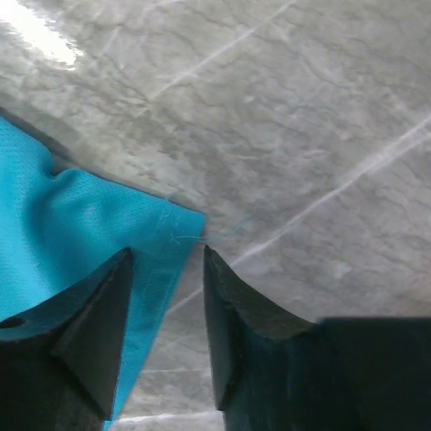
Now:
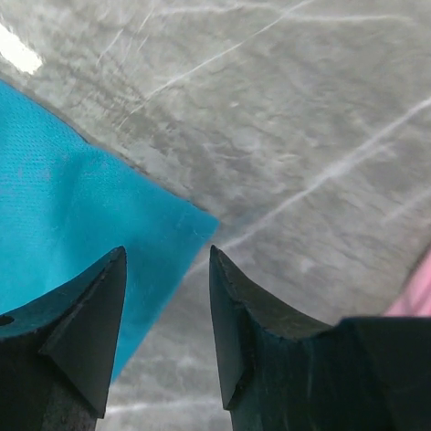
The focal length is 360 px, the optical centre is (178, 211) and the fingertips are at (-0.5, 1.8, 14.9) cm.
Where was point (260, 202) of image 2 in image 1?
[285, 204]
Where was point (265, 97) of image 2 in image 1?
[285, 87]
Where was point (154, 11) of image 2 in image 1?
[153, 3]
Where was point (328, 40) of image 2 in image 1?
[358, 15]
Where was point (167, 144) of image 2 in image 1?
[177, 148]
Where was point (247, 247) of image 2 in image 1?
[272, 253]
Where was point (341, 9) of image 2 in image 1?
out of view
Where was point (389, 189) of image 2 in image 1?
out of view
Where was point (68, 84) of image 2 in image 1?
[67, 92]
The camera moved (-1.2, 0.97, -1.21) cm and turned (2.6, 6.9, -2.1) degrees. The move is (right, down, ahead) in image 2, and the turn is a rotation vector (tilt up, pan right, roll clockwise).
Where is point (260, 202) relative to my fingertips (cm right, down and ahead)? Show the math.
Match in image 1: (285, 204)
Lens distortion: small
Without the rotation = (285, 204) rotated by (-2.6, -6.9, 2.1) degrees = (239, 223)
Disparity in x = 239 − 260 = -21 px
Pixels from centre = 239 − 178 = 61 px
Depth = (focal length × move right − pixels from centre × move ahead) ÷ disparity = (360 × (-1.2) − 61 × (-1.21)) ÷ (-21) = (-432 − (-73.81)) ÷ (-21) = -358.19 ÷ (-21) = 17.1 cm
Right of the camera = (x − centre x) × depth ÷ focal length = (260 − 178) × 17.1 ÷ 360 = 3.9 cm
Down from the camera = (y − centre y) × depth ÷ focal length = (202 − 211) × 17.1 ÷ 360 = -0.4 cm
From the fingertips = (right, down, depth) − fingertips = (3.9, -0.4, 17.1) − (-0.5, 1.8, 14.9) = (4.4, -2.2, 2.2) cm
Between the fingers? no
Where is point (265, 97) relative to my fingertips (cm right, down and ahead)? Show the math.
Match in image 1: (285, 87)
Lens distortion: small
Without the rotation = (285, 87) rotated by (-2.6, -6.9, 2.1) degrees = (242, 111)
Disparity in x = 242 − 265 = -23 px
Pixels from centre = 242 − 178 = 64 px
Depth = (focal length × move right − pixels from centre × move ahead) ÷ disparity = (360 × (-1.2) − 64 × (-1.21)) ÷ (-23) = (-432 − (-77.44)) ÷ (-23) = -354.56 ÷ (-23) = 15.4 cm
Right of the camera = (x − centre x) × depth ÷ focal length = (265 − 178) × 15.4 ÷ 360 = 3.7 cm
Down from the camera = (y − centre y) × depth ÷ focal length = (97 − 211) × 15.4 ÷ 360 = -4.9 cm
From the fingertips = (right, down, depth) − fingertips = (3.7, -4.9, 15.4) − (-0.5, 1.8, 14.9) = (4.2, -6.7, 0.5) cm
Between the fingers? no
